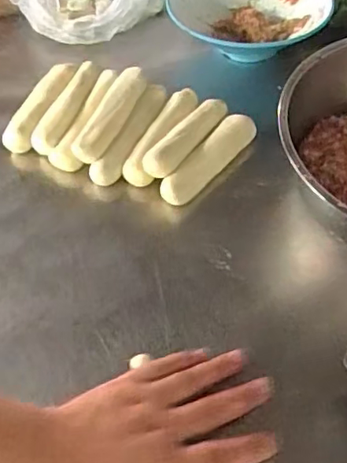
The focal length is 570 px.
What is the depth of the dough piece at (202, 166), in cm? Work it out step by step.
Endpoints: (166, 202), (251, 118)
True size ≈ 12.2 cm
Apparent size = √((251 − 166)² + (202 − 118)²) = 120 px
Depth = focal length × true size ÷ apparent size = 570 × 12.2 ÷ 120 = 58.0 cm
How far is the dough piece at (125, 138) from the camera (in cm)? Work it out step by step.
Endpoints: (165, 89), (96, 185)
True size ≈ 12.4 cm
Apparent size = √((165 − 96)² + (185 − 89)²) = 118 px
Depth = focal length × true size ÷ apparent size = 570 × 12.4 ÷ 118 = 59.9 cm
